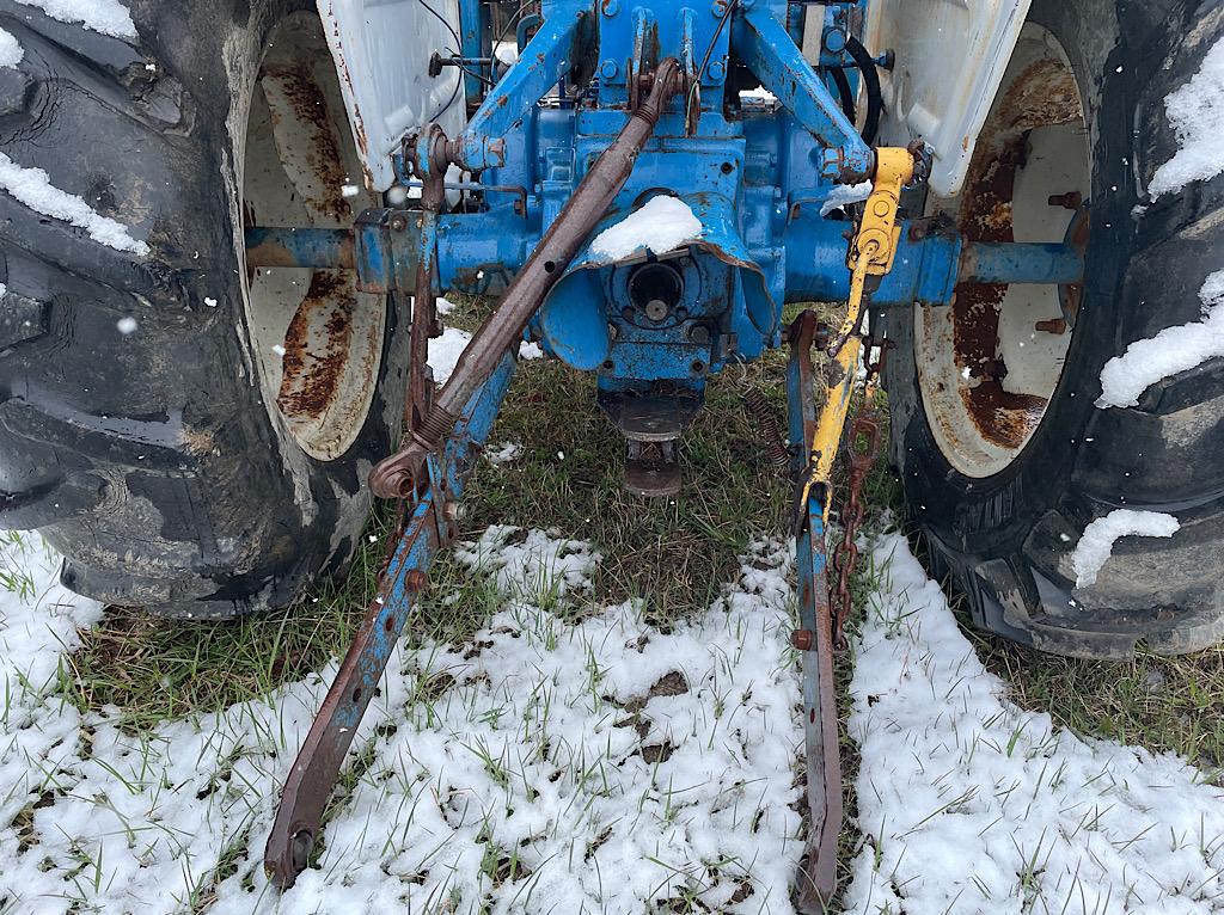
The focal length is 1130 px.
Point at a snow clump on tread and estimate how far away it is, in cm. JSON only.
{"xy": [1111, 534], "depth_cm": 150.1}
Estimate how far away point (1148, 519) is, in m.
1.474
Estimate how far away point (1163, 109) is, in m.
1.382
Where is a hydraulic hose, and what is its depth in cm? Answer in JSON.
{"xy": [868, 88], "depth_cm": 209.3}
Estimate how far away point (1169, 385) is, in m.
1.413
